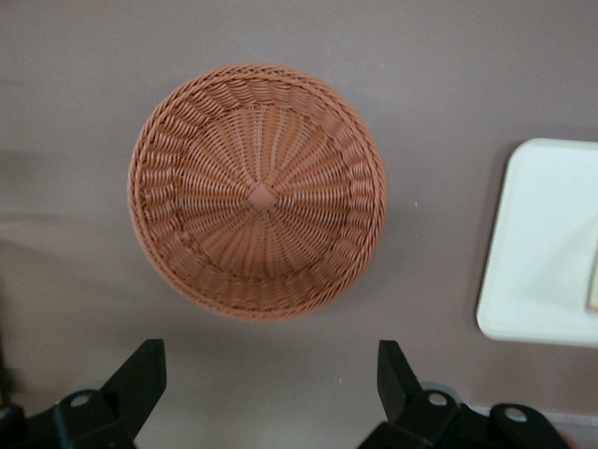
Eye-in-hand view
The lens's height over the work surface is 46 centimeters.
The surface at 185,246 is 2 centimeters above the work surface.
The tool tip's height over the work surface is 31 centimeters.
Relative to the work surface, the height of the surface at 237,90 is 4 centimeters.
